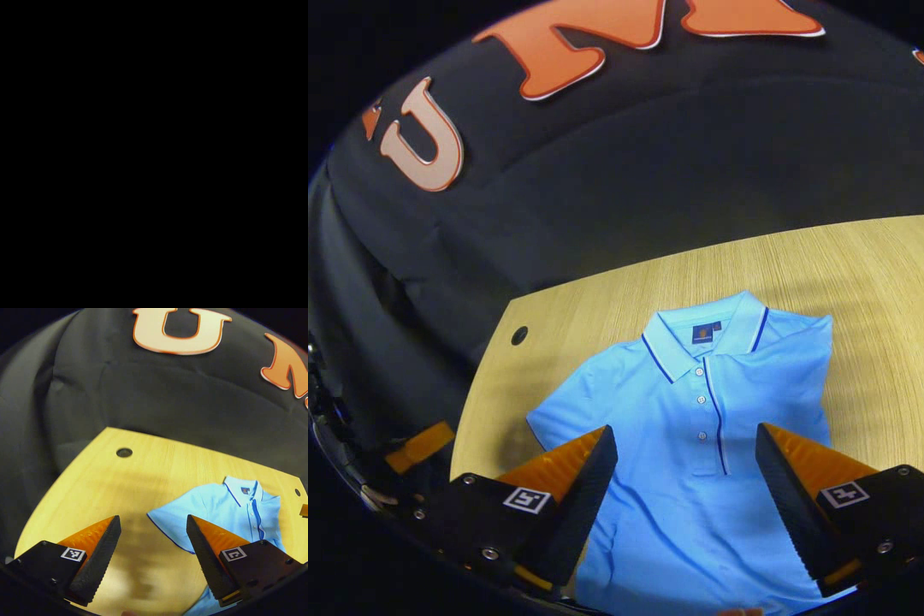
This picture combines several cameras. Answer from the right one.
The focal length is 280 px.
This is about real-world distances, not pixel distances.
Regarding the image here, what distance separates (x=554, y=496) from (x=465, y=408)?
603mm

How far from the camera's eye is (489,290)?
0.652 metres

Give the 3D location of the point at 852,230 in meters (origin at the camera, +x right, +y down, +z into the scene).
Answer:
(0.383, -0.158, 0.314)

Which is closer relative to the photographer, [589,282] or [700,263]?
[700,263]

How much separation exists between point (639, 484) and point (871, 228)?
1.829 feet

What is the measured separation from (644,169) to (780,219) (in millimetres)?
241

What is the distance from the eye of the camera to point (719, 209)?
38.5 centimetres

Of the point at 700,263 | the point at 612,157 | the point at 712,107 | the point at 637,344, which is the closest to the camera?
the point at 712,107

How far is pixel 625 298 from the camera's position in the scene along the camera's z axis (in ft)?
1.618

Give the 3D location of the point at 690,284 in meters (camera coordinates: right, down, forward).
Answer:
(0.119, -0.044, 0.431)

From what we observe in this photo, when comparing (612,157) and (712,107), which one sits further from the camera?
(612,157)

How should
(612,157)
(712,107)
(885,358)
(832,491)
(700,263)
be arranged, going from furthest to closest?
1. (700,263)
2. (612,157)
3. (712,107)
4. (885,358)
5. (832,491)

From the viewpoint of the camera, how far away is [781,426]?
0.209 meters

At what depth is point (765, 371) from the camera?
10.05 inches

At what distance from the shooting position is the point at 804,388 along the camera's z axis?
0.216 metres

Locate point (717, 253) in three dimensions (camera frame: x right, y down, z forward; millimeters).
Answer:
(174, -110, 448)

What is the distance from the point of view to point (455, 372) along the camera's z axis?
69.7 cm

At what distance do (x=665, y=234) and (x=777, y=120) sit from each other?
0.955ft

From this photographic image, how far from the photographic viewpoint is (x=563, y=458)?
10.8cm

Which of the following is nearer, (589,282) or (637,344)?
(637,344)

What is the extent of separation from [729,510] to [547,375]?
1.211 feet

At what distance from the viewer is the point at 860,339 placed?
0.706ft

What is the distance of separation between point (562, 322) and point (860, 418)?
0.519 meters
